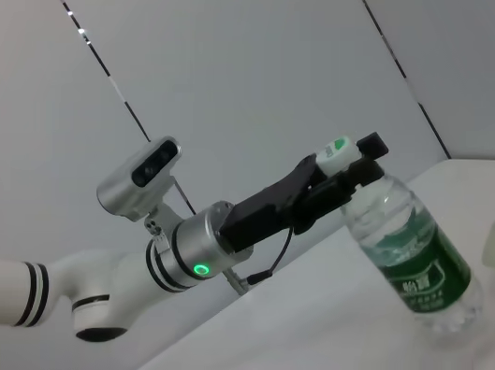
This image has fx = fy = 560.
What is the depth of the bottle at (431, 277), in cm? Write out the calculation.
True size: about 15.1 cm
Edges: (362, 187), (469, 327)
Apparent size = sqrt((469 - 362)^2 + (327 - 187)^2) = 176 px
Depth = focal length * true size / apparent size = 560 * 15.1 / 176 = 48.0 cm
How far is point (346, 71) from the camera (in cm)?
89.5
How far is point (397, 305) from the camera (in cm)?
59.9
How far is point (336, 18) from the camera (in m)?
0.89
